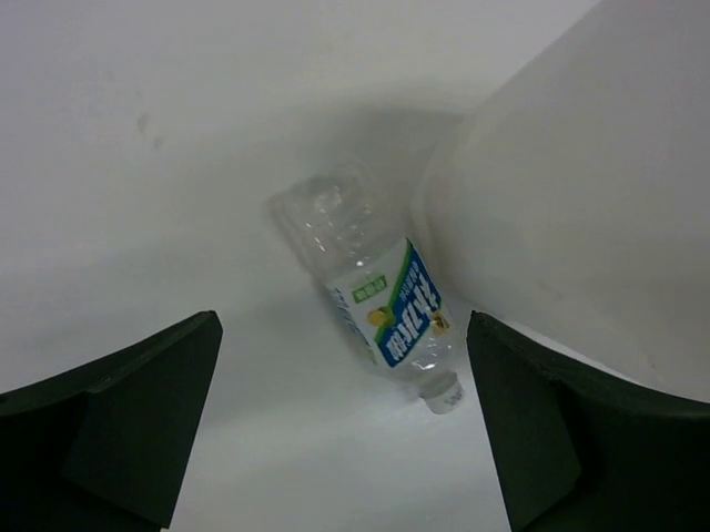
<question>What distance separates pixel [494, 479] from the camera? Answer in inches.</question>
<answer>14.8 inches</answer>
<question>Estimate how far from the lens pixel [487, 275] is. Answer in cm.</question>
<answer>25.2 centimeters</answer>
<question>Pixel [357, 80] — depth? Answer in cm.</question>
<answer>33.9 centimeters</answer>
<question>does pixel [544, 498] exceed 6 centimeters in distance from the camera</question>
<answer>yep</answer>
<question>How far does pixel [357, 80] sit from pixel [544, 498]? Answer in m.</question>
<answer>0.319 meters</answer>
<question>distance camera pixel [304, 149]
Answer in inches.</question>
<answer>13.0 inches</answer>
